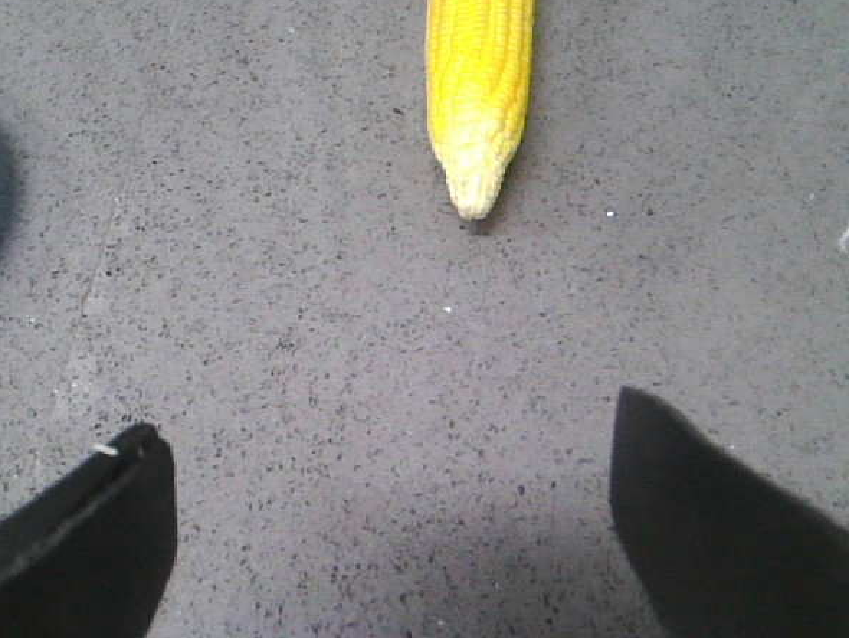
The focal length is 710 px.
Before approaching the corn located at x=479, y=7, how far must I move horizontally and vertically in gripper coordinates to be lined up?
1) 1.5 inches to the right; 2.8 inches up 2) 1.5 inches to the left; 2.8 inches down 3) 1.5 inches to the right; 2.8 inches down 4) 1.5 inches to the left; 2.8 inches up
1
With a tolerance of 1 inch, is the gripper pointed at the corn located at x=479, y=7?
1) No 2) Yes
1
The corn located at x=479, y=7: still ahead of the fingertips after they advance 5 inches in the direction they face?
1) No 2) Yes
2
